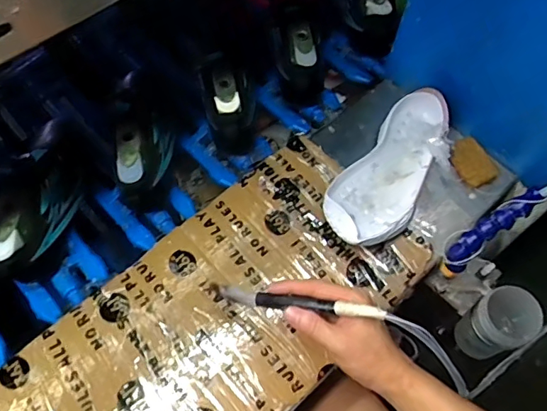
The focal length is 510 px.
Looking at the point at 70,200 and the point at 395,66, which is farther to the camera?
the point at 395,66

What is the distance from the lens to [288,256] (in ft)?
1.98

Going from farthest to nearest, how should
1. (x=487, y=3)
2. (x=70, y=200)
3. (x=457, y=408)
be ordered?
(x=70, y=200) > (x=487, y=3) > (x=457, y=408)

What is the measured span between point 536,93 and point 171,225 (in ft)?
1.55

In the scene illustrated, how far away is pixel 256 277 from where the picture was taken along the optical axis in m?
0.59

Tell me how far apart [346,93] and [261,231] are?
1.248 ft

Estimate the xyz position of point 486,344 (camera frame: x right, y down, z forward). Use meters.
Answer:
(0.276, 0.180, 0.657)

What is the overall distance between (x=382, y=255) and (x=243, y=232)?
0.17 meters

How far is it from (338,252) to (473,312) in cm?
20.6

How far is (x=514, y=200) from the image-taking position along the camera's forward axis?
20.80 inches

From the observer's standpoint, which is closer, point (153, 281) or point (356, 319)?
point (356, 319)

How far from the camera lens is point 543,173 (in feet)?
2.08

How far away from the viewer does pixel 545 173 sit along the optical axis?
63.1cm

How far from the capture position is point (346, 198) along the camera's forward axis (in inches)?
24.40

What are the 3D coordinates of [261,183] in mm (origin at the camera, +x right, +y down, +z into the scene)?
(-16, -28, 649)

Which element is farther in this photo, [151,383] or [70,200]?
[70,200]

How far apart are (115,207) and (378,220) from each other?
1.131ft

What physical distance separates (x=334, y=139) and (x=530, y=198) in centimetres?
27.0

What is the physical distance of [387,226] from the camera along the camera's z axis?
595 mm

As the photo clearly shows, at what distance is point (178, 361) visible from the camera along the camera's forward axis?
54.0cm

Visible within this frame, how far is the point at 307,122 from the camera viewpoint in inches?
29.73

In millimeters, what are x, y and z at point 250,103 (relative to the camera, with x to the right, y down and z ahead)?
(-31, -140, 691)

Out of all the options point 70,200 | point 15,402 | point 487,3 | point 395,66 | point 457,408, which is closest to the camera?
point 457,408
